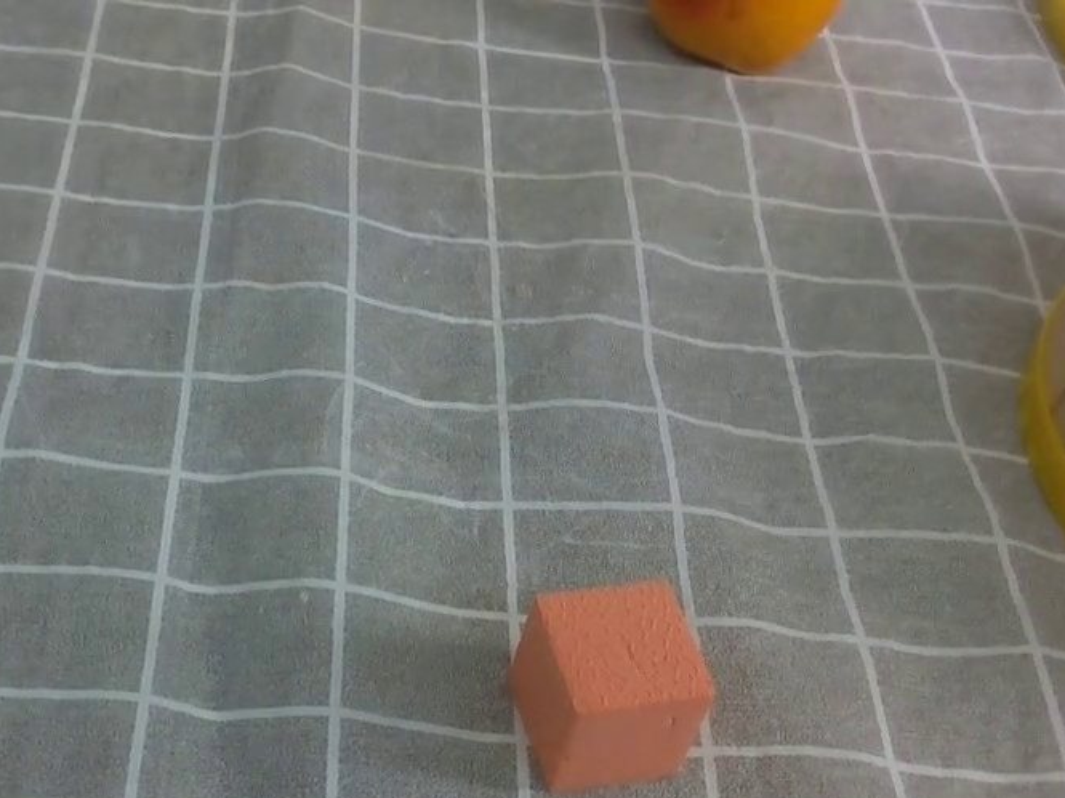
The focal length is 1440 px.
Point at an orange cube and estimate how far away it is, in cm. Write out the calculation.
Position in the image: (614, 691)
Edges: (598, 589), (624, 785)
Apparent size = √((624 − 598)² + (785 − 589)²) = 198 px
Physical size ≈ 4.9 cm
Depth = focal length × physical size / apparent size = 1440 × 4.9 / 198 = 35.6 cm
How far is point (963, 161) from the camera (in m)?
0.549
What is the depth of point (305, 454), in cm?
40.8
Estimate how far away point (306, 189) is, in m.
0.482
